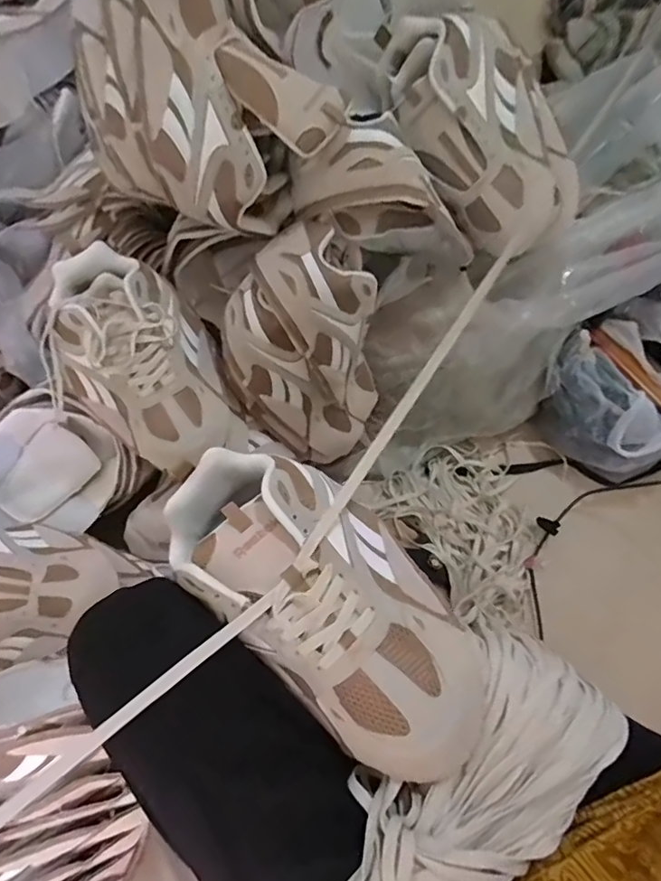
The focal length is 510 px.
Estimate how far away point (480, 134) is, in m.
0.56
